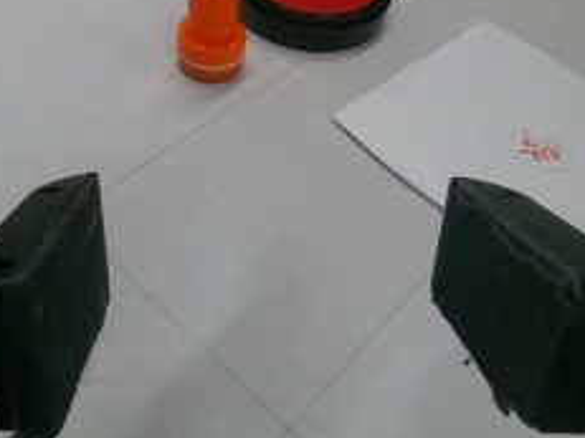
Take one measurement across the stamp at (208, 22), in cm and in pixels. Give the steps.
True size ≈ 2.2 cm
Edge pixels: (181, 22), (241, 22)
Size in pixels = 241 - 181 = 60 px
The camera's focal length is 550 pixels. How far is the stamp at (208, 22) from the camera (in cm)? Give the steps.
Distance = focal length × true size / size in pixels = 550 × 2.2 / 60 = 20.2 cm
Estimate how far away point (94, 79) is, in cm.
20.1
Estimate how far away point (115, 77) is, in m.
0.203
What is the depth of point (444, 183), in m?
0.189
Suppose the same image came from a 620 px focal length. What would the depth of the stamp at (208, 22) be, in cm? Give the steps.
Distance = focal length × true size / size in pixels = 620 × 2.2 / 60 = 22.7 cm
